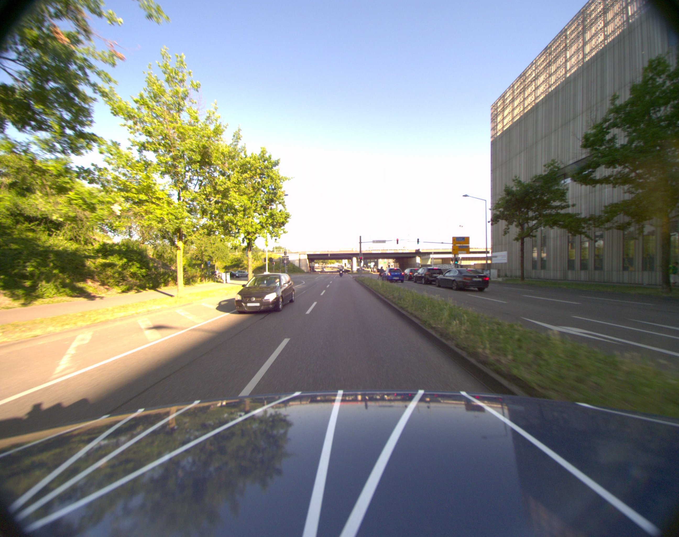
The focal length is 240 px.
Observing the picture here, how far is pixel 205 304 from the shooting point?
41.6ft

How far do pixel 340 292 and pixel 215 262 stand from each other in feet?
235

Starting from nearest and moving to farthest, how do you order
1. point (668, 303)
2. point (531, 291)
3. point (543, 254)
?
point (668, 303), point (531, 291), point (543, 254)

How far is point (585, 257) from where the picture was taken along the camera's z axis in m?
24.0

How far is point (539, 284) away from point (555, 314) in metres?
16.9

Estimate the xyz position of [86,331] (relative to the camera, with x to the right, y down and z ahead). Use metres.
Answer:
(-7.25, 1.72, 6.80)

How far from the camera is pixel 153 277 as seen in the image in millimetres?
18814

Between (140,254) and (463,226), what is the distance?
65.7 meters

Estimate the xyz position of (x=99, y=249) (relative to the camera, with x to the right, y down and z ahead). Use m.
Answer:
(-18.02, -1.61, 17.84)

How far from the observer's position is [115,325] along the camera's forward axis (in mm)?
7679

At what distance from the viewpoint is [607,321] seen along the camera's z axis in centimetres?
706

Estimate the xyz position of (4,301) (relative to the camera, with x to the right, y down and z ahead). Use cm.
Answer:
(-1470, 130, 1041)

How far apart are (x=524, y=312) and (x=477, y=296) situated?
16.1ft

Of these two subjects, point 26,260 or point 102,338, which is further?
point 26,260

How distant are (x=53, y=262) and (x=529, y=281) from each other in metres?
37.4

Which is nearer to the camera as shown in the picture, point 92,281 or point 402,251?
point 92,281

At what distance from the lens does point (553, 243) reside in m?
27.0

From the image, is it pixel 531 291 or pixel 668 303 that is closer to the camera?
pixel 668 303

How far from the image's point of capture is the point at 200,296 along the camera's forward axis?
14883mm

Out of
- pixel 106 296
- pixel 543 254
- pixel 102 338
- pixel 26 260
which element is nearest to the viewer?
pixel 102 338

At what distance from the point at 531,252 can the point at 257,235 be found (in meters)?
33.2

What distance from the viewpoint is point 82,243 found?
18.7 metres

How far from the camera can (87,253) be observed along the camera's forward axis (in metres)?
16.8
